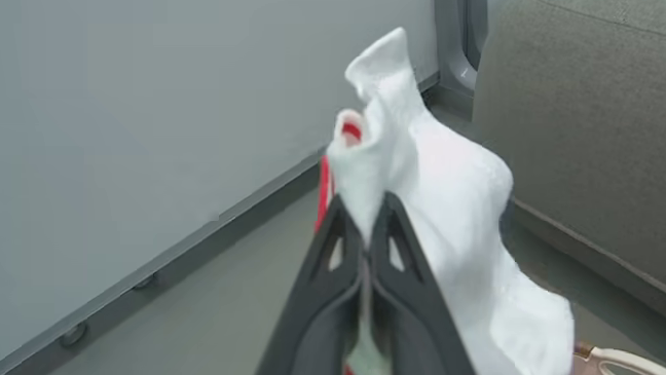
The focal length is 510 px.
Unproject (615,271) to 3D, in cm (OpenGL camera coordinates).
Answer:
(27.8, -8.3, -48.1)

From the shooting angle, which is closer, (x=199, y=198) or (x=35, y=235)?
(x=35, y=235)

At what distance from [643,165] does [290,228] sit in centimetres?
47.1

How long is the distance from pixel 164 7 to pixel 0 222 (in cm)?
26.6

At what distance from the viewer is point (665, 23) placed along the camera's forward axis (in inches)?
14.08

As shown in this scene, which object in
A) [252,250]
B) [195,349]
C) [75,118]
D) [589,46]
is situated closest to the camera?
[589,46]

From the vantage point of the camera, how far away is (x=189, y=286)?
2.278 feet

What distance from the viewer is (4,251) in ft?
1.676

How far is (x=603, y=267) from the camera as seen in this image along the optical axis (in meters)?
0.495

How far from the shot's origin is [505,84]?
47.3cm

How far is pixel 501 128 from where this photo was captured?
500 mm

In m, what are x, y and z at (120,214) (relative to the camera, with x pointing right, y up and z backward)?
(-0.240, -0.030, -0.575)

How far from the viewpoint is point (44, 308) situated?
57.0 cm

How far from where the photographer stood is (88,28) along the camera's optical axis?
466 mm

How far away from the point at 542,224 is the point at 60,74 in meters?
0.504

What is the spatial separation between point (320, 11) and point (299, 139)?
6.80 inches

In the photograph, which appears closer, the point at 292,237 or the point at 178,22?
the point at 178,22

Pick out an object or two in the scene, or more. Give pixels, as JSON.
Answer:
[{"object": "white cloth", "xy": [454, 237]}]
